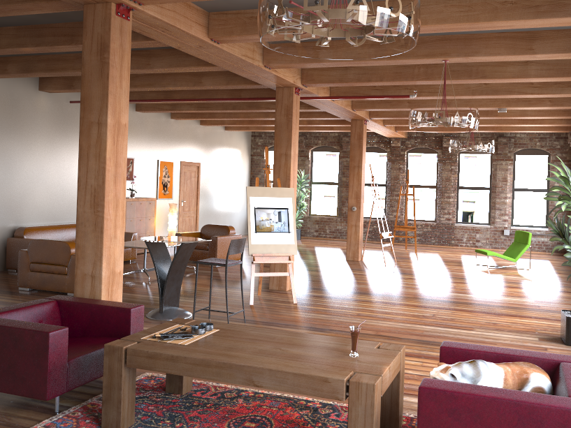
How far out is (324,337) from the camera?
4.33 metres

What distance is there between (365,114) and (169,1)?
27.0 ft

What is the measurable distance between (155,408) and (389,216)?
14334 millimetres

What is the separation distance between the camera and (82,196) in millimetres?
5289

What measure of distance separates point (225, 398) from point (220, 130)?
13544mm

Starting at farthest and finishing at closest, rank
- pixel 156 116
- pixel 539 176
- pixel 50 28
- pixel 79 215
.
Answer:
1. pixel 539 176
2. pixel 156 116
3. pixel 50 28
4. pixel 79 215

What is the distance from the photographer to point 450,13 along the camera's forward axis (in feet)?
18.2

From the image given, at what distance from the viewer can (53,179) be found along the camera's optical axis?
11.5 m

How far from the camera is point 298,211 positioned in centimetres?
1846

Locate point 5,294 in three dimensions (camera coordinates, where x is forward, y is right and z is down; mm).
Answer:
(8436, -3756, 1076)

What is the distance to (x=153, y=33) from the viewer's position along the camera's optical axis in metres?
6.20

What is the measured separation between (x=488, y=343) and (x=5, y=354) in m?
4.68

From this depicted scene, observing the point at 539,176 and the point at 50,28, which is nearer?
the point at 50,28

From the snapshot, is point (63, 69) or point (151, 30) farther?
point (63, 69)

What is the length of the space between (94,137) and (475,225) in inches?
547

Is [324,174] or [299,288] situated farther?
[324,174]

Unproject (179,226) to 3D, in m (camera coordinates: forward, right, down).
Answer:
(15.74, -2.67, 0.31)

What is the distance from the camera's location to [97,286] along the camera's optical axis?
5.25 m

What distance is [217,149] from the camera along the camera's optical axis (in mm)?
17423

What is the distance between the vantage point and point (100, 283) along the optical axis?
5242 mm

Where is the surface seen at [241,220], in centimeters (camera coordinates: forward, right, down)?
(1920, -136, 21)

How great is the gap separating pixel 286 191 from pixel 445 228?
32.6ft

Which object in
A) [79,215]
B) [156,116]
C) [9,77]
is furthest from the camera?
[156,116]
